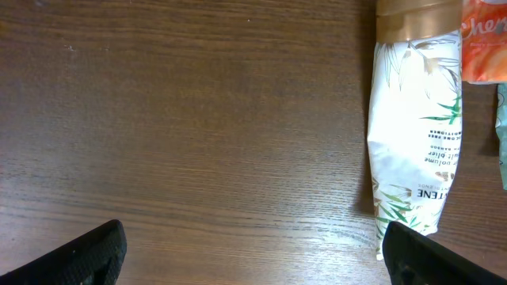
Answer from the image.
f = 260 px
The left/right gap between the gripper fingers and the orange packet at pixel [492, 23] measures 17.5 cm right.
In the wrist camera view, aligning the jaws with the leaf-print packet at pixel [414, 121] takes a move of 11.7 cm right and 0.8 cm up.
Along where the gripper points, the separation between its tips and the orange packet at pixel [492, 23] is 13.5 cm.
From the hand camera's perspective, the orange packet at pixel [492, 23] is offset from the gripper centerline by 7.2 cm up.
The estimated depth of the leaf-print packet at pixel [414, 121] from the camera is 18.3 cm.
